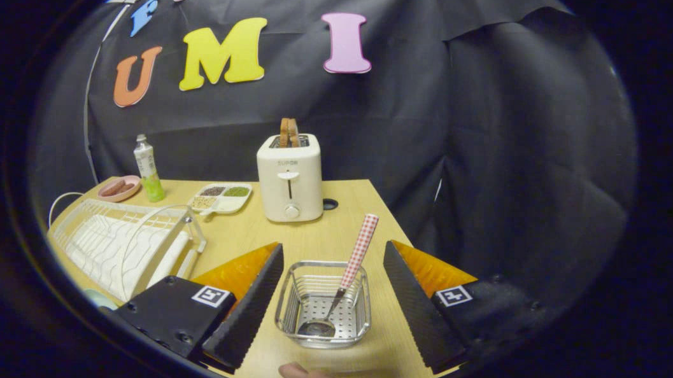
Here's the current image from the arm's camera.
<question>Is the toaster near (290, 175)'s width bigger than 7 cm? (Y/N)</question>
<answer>Y</answer>
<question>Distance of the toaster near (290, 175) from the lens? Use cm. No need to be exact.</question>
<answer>39 cm or so.</answer>
